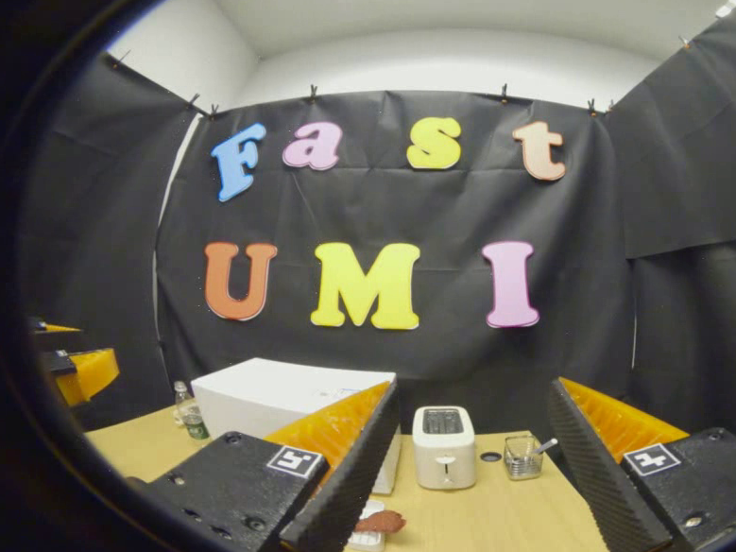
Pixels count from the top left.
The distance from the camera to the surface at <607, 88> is 860 mm.
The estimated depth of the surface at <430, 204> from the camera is 988 mm.
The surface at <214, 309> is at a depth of 1075 mm.
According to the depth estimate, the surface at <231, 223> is 1111 mm from the camera.
